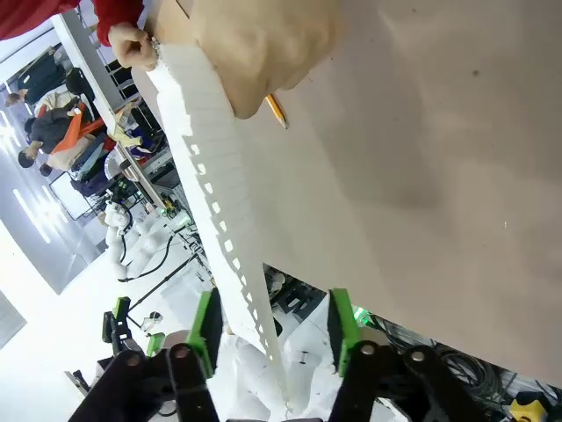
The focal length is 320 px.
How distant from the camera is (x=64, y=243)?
14.099 feet

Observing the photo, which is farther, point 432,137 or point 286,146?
point 286,146

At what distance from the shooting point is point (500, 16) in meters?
0.113

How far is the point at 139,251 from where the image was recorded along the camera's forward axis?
2.362 metres

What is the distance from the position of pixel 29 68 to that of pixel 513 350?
5.244 meters

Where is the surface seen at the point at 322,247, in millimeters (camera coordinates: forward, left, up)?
(484, -64, -43)

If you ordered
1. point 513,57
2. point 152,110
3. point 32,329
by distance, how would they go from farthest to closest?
point 32,329
point 152,110
point 513,57

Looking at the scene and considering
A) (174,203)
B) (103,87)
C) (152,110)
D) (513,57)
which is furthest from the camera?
(174,203)

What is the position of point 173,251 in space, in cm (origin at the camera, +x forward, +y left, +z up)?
(290.8, 101.3, -31.0)

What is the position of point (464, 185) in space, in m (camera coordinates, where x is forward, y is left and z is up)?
(0.210, -0.137, 0.025)

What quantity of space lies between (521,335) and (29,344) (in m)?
4.807

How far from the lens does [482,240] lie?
226 millimetres

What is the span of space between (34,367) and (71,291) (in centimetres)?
119.2

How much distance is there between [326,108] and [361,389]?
24.8 cm

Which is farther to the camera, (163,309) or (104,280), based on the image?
(104,280)

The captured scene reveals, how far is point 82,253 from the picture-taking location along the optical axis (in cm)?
457.2

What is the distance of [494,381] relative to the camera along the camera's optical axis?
0.533m

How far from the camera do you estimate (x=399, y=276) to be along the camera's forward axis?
36.4 centimetres

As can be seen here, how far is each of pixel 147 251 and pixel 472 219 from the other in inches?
98.17

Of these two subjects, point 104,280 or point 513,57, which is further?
point 104,280

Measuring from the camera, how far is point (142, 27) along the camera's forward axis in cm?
45.4

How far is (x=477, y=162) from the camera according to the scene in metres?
0.189

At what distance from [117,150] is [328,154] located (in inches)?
88.11
